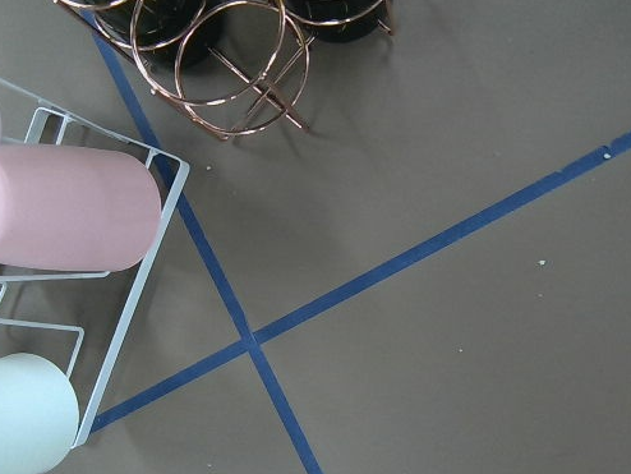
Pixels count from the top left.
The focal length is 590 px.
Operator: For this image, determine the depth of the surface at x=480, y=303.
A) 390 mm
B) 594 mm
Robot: A
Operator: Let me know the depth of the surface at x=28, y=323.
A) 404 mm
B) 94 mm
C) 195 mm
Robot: A
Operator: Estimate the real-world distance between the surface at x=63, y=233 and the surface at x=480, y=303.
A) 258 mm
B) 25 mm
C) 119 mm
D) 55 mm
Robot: A
